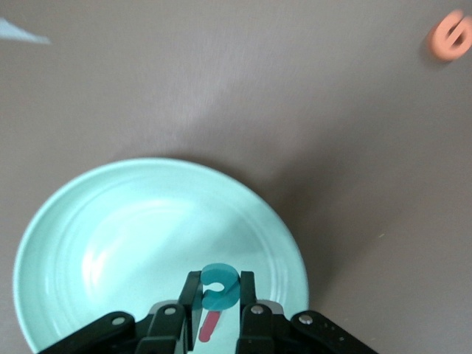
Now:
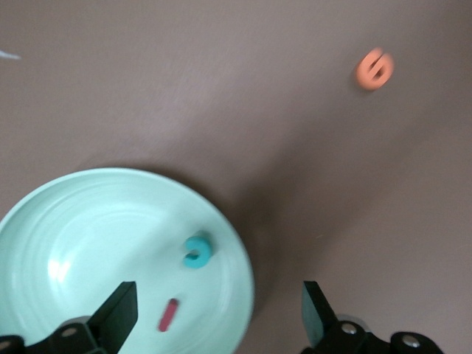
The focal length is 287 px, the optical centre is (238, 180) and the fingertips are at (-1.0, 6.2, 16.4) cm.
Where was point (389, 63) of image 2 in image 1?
[470, 27]
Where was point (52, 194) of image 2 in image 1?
[85, 189]
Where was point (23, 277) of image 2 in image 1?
[56, 280]
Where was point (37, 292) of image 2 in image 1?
[71, 295]
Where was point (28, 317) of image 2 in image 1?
[62, 323]
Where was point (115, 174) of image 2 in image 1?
[151, 166]
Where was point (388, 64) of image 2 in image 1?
[470, 29]
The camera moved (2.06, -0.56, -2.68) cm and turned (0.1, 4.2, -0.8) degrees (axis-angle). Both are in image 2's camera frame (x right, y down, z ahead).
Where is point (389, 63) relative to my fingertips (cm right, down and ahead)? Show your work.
Match in image 1: (470, 27)
Lens distortion: small
Without the rotation = (470, 27) rotated by (-0.1, -4.2, 0.8) degrees = (439, 39)
Shift in x = 439 − 389 = 50 px
Pixels from centre = 439 − 238 = 201 px
Depth = (focal length × move right − pixels from centre × move ahead) ÷ shift = (287 × 2.06 − 201 × (-2.68)) ÷ 50 = (591.22 − (-538.68)) ÷ 50 = 1129.9 ÷ 50 = 22.6 cm
Right of the camera ≈ 12.0 cm
Down from the camera ≈ -9.4 cm
Offset = (right, down, depth) − fingertips = (12.0, -9.4, 22.6) − (-1.0, 6.2, 16.4) = (13.0, -15.6, 6.2) cm
Would closing now pinch that exact spot? no
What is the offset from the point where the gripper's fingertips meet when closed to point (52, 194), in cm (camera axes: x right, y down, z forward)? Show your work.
Match in image 1: (85, 189)
Lens distortion: small
Without the rotation = (85, 189) rotated by (-0.1, -4.2, 0.8) degrees = (57, 188)
Shift in y = 188 − 194 = -6 px, too small to triangulate
Estimated depth ≈ 20.5 cm
Right of the camera = (x − centre x) × depth ÷ focal length = (52 − 238) × 20.5 ÷ 287 = -13.3 cm
Down from the camera = (y − centre y) × depth ÷ focal length = (194 − 180) × 20.5 ÷ 287 = 1.0 cm
Offset = (right, down, depth) − fingertips = (-13.3, 1.0, 20.5) − (-1.0, 6.2, 16.4) = (-12.3, -5.2, 4.1) cm
Would closing now pinch that exact spot? no
